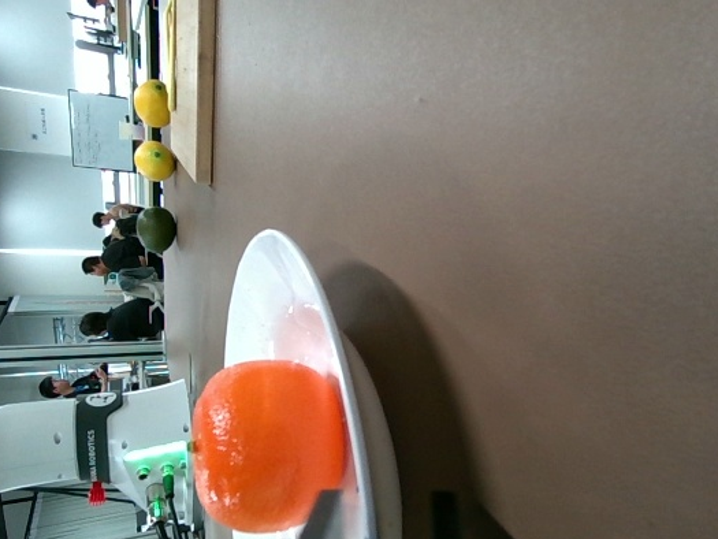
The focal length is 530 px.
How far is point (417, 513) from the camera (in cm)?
18.4
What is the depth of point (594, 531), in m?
0.11
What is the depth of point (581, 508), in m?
0.12
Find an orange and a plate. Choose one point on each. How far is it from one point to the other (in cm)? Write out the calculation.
Orange: pixel (268, 416), depth ≈ 19.7 cm
Plate: pixel (279, 318), depth ≈ 25.7 cm
Offset in the image plane ≈ 4.0 cm
Depth offset = 25.7 − 19.7 = 6.0 cm
Distance = √(offset in the image plane² + depth offset²) = √(4.0² + 6.0²) = 7.2 cm
